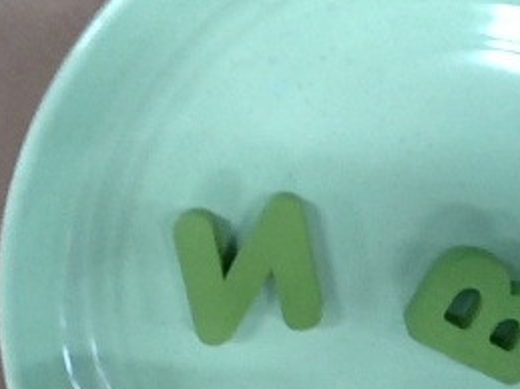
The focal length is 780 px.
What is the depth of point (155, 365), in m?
0.19
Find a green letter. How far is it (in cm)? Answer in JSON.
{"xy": [221, 279], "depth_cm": 17.7}
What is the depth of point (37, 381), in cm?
17.0
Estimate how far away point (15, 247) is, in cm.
16.0
